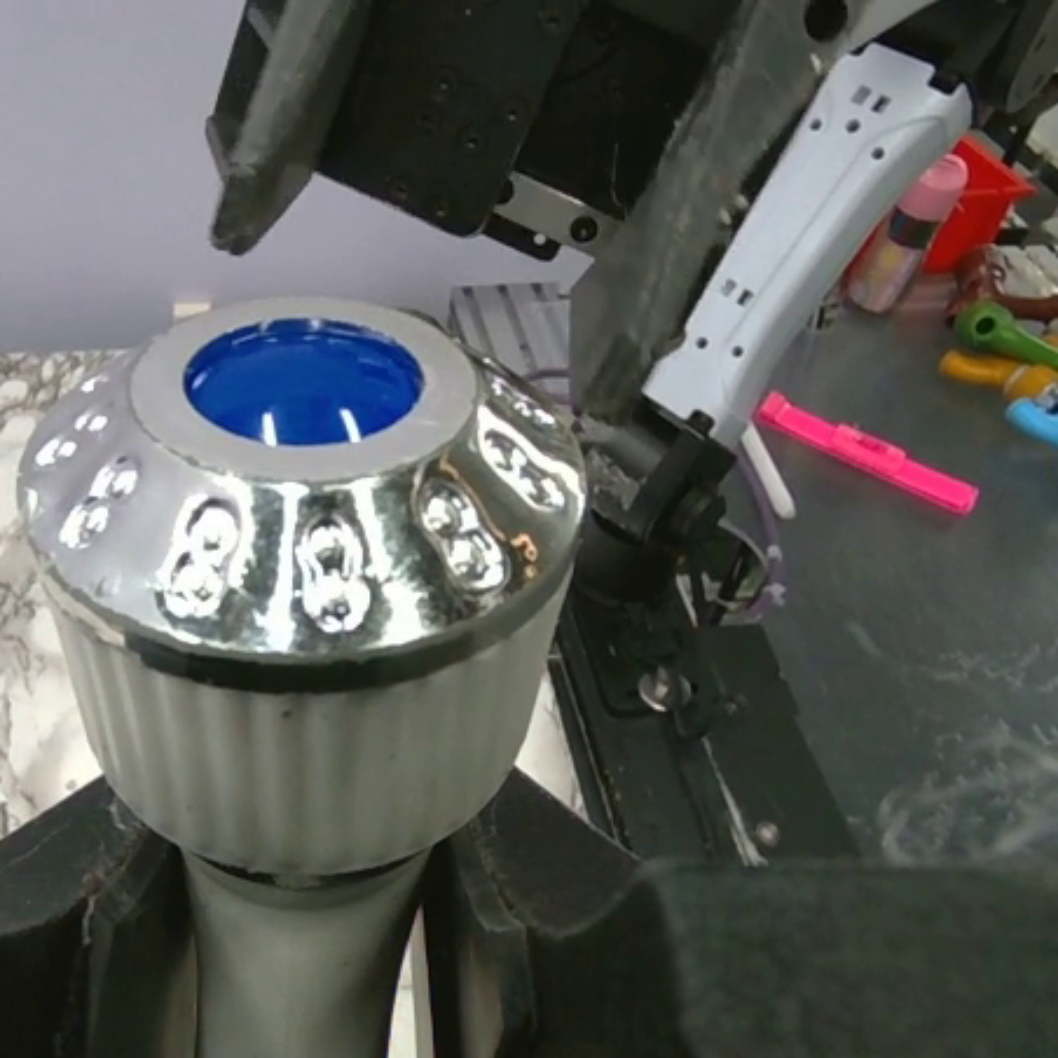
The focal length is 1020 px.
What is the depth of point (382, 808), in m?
0.067
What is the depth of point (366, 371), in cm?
6.9
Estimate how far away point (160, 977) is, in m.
0.082
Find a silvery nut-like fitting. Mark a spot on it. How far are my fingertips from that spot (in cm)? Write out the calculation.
Where the fingertips would meet: pixel (329, 701), depth ≈ 14.9 cm
Silvery nut-like fitting: pixel (305, 485), depth ≈ 5.7 cm
Ahead = object depth - fingertip depth = 5.7 - 14.9 = -9.2 cm
Right of the fingertips ≈ 0.3 cm
Down from the fingertips ≈ -2.4 cm
Straight-line distance = √(ahead² + right² + down²) = √((-9.2)² + 0.3² + (-2.4)²) = 9.5 cm
